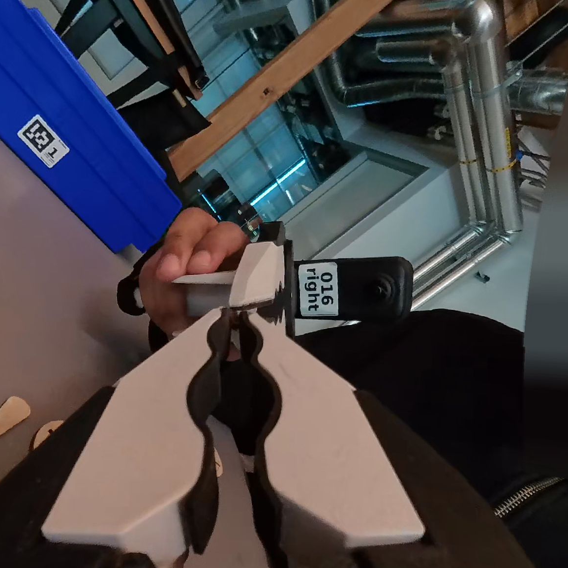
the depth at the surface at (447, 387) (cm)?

approx. 35.0 cm

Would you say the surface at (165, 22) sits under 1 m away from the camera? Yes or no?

no

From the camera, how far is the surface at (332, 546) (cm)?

approx. 6.0 cm

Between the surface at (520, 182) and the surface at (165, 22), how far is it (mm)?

approx. 2737 mm

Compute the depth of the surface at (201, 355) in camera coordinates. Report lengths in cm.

approx. 10.3 cm

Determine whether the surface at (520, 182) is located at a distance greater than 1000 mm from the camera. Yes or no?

yes

